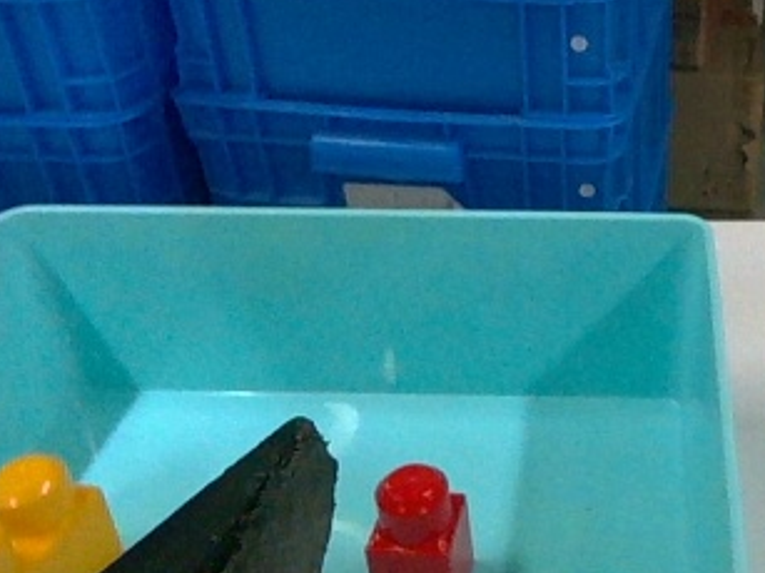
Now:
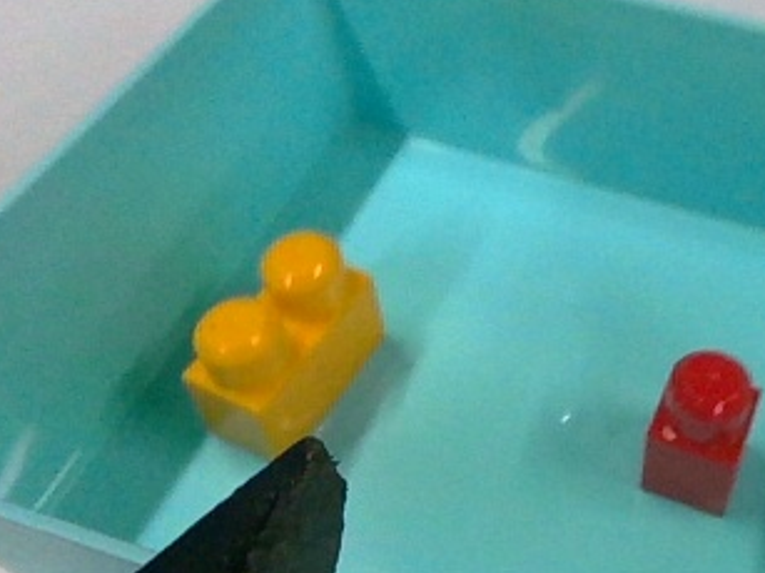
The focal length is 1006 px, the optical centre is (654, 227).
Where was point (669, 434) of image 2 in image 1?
[385, 547]
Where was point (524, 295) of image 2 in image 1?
hidden
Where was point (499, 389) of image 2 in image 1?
hidden
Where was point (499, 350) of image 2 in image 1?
hidden
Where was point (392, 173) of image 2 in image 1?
[127, 421]
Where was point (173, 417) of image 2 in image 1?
out of view
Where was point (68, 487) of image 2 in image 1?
out of view
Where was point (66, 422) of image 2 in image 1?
out of view
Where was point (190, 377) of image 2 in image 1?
out of view
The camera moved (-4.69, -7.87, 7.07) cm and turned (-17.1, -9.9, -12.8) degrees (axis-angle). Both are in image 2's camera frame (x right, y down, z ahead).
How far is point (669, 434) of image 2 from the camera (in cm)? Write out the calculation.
Match in image 1: (385, 547)
Lens distortion: small
Corrected for the turn = (385, 547) rotated by (17.1, 9.9, 12.8) degrees = (545, 190)
Parallax in y = 190 - 434 = -244 px
Pixels from centre = 190 - 227 = -37 px
Depth = (focal length * move down - pixels from centre * move ahead) / parallax = (1006 * (-7.87) - (-37) * 7.07) / (-244) = (-7917.22 - (-261.59)) / (-244) = -7655.63 / (-244) = 31.4 cm
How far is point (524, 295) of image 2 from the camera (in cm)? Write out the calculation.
Match in image 1: hidden, so can't triangulate
Estimated depth: about 39.1 cm
